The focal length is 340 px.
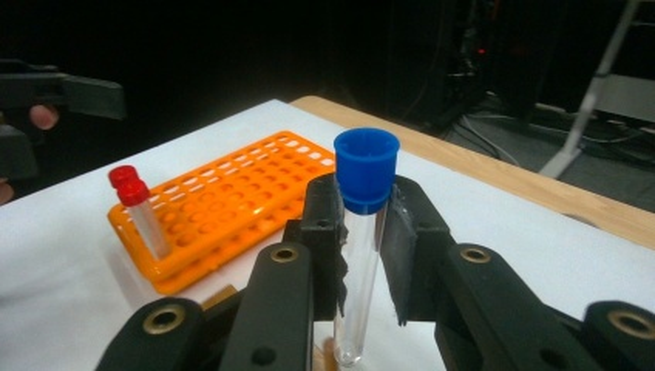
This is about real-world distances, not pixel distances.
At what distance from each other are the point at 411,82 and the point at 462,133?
0.459m

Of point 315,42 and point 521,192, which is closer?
point 521,192

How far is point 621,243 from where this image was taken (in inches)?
13.36

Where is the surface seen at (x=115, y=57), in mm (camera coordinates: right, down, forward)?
(-579, -352, 912)

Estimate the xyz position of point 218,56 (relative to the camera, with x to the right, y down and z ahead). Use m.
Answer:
(-0.386, -0.466, 1.198)

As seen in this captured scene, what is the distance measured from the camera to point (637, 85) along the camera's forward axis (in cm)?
126.0

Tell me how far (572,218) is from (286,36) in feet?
4.482

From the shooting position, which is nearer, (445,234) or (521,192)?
(445,234)

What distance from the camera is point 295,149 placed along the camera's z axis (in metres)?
0.432

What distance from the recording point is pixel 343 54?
5.366 ft

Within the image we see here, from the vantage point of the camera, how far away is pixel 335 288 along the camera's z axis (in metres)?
0.082

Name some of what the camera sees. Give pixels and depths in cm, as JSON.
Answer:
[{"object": "blue cap", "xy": [365, 203], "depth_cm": 7.7}]

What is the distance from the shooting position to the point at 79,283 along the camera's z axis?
334 mm

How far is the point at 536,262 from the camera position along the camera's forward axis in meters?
0.326

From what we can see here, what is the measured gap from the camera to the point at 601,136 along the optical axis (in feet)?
5.364

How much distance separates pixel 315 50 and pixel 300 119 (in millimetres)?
1201

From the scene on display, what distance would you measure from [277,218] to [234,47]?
1078 mm

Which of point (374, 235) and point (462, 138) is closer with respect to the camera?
point (374, 235)
